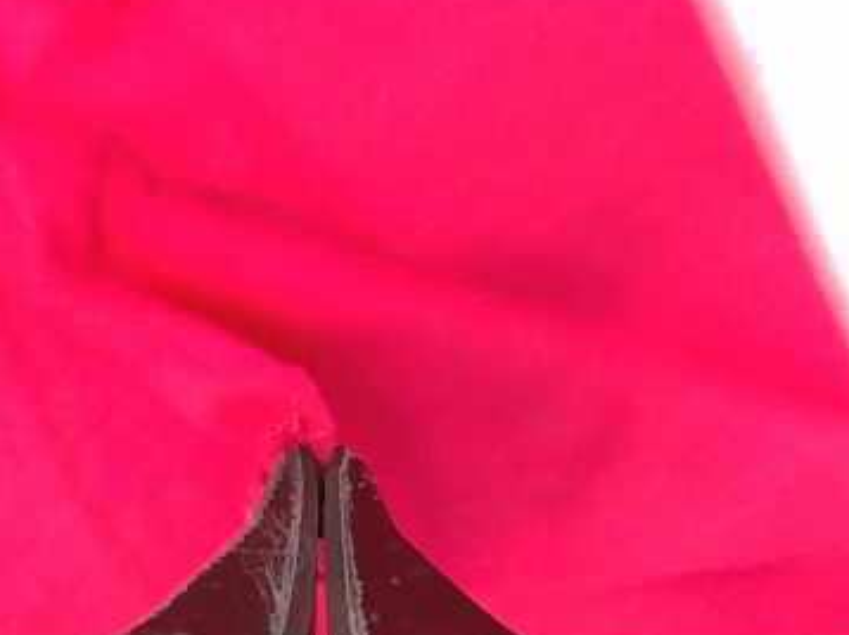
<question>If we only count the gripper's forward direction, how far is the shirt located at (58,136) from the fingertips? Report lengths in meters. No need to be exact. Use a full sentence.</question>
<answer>The remaining forward travel before the fingers are even with the shirt located at (58,136) is 0.06 metres.</answer>
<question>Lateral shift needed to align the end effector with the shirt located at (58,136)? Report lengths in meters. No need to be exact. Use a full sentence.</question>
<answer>In the left-right direction, the shirt located at (58,136) is displaced from the claw by 0.05 metres to the left.</answer>
